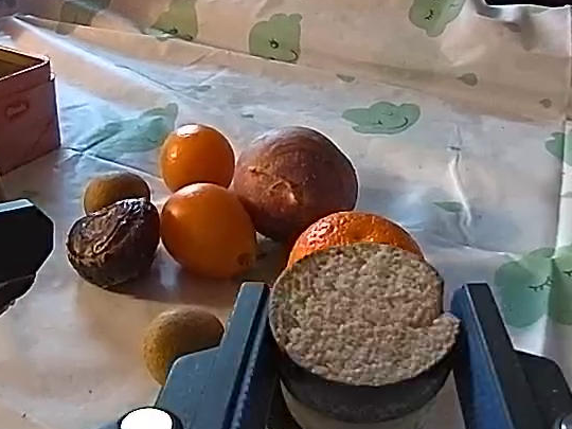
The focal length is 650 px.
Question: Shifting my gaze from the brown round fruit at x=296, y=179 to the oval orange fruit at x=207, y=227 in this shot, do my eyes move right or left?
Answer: left

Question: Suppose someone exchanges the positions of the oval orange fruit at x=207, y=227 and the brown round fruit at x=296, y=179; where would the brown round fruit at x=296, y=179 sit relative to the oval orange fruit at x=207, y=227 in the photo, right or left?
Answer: left

